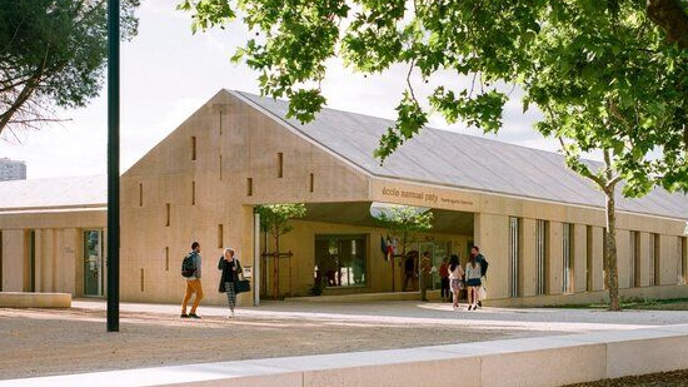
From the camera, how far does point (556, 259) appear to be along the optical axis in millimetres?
36561

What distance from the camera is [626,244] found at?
42.2 metres

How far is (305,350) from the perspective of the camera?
614 inches

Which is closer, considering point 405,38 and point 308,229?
point 405,38

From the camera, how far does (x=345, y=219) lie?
42.2 m

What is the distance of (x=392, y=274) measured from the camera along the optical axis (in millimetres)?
46171

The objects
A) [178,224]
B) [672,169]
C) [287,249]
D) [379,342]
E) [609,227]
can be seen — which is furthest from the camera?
[287,249]

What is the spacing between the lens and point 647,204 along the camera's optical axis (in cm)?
4586

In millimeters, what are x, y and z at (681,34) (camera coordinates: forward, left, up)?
(10964, -3659, 1724)

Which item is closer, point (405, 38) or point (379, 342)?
point (405, 38)

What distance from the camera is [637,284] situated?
4302 cm

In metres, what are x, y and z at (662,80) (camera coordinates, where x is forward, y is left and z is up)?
(9.50, -3.00, 1.06)

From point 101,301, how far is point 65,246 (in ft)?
11.6

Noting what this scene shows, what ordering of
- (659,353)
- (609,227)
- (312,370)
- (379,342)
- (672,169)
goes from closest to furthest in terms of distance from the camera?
(312,370) < (672,169) < (659,353) < (379,342) < (609,227)

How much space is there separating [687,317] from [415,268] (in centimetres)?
2036

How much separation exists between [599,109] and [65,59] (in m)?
19.7

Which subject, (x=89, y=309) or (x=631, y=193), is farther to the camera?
(x=89, y=309)

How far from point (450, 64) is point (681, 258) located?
133 ft

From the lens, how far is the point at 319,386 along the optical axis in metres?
7.85

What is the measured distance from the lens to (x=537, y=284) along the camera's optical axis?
3544 cm

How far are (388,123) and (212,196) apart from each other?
950 cm

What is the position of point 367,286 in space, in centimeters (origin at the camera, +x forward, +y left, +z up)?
(4444, -102, -407)

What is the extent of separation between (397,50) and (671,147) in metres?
3.00
